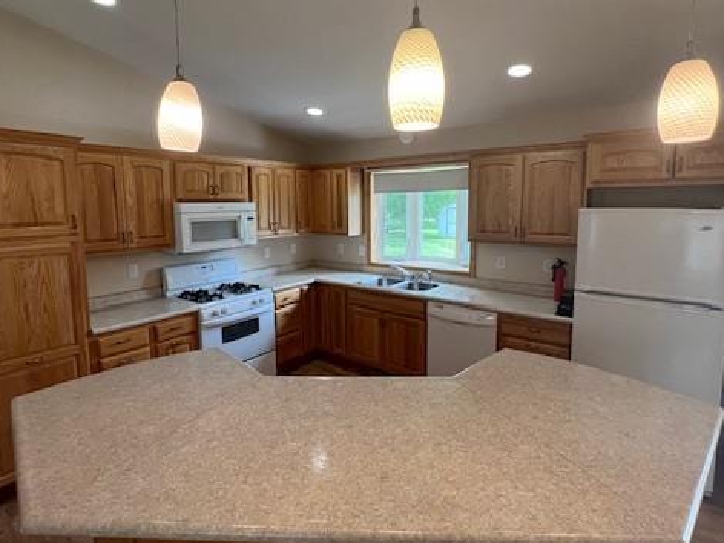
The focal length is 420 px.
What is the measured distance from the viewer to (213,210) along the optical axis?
3.49 metres

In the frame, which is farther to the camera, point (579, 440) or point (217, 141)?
point (217, 141)

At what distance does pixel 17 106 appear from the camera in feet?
8.96

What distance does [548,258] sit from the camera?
3.42 meters

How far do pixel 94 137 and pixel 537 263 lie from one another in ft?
11.9

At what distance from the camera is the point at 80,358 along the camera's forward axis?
263 cm

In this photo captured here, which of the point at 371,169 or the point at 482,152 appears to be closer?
the point at 482,152

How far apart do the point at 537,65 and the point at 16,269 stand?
10.7 ft

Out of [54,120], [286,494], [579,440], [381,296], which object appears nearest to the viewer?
[286,494]

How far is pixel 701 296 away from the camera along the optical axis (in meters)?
2.30

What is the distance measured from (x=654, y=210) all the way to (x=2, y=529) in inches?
154

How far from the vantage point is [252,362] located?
370 centimetres

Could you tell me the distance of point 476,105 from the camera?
3.26 meters

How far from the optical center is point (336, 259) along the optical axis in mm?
4920

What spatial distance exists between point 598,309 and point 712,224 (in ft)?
2.40

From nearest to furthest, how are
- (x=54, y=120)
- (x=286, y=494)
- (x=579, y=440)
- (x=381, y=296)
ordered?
(x=286, y=494) < (x=579, y=440) < (x=54, y=120) < (x=381, y=296)

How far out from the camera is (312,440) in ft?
4.23

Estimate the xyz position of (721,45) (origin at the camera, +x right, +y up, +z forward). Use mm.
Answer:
(1902, 1202, 2176)

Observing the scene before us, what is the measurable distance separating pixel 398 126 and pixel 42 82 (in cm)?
298

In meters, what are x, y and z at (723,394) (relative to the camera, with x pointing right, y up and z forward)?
(2.40, -0.81, 2.89)

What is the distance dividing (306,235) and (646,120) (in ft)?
11.2

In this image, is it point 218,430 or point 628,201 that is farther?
point 628,201

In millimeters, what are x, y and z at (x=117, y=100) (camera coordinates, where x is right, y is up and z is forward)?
(-1926, 1354, 3216)
